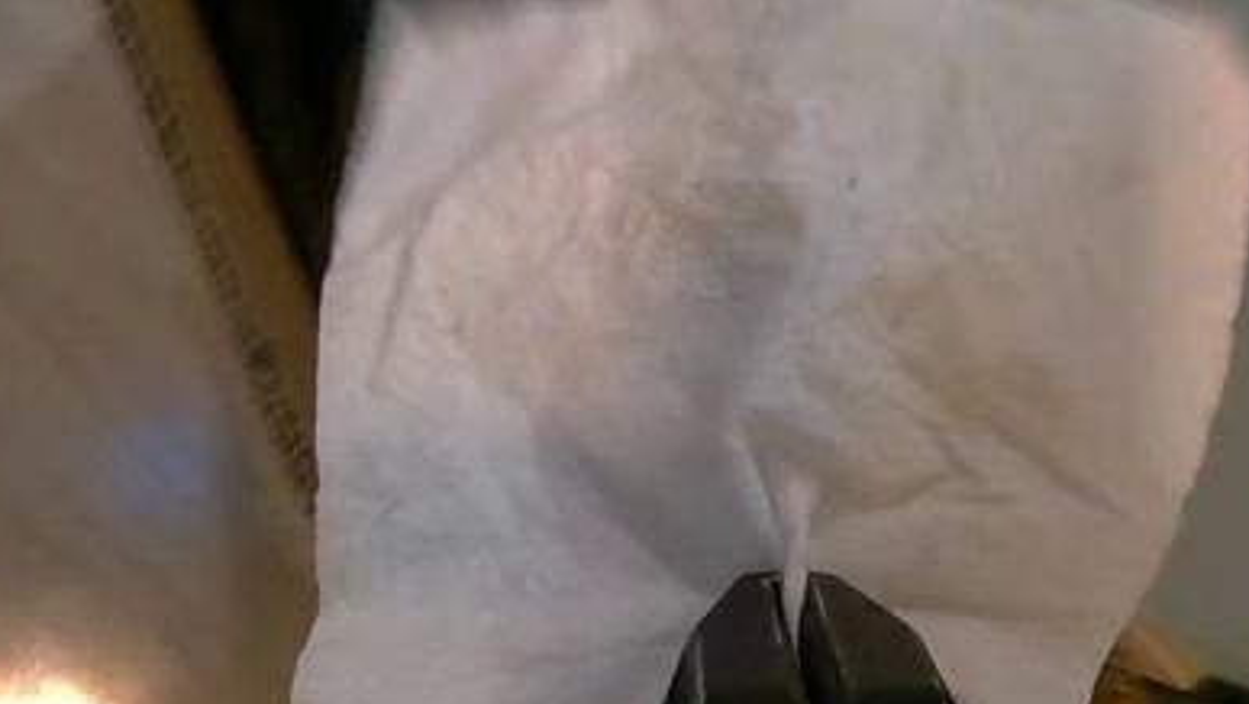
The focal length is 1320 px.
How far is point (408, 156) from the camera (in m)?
0.121
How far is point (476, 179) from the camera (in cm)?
11.7
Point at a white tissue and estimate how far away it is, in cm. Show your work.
Position in the image: (747, 366)
Opposite edges: (317, 444), (1179, 513)
Size in pixels = sqrt((1179 - 317)**2 + (513 - 444)**2) = 865 px
Real size ~ 7.9 cm
Depth = focal length * real size / size in pixels = 1320 * 7.9 / 865 = 12.1 cm
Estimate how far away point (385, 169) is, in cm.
12.2
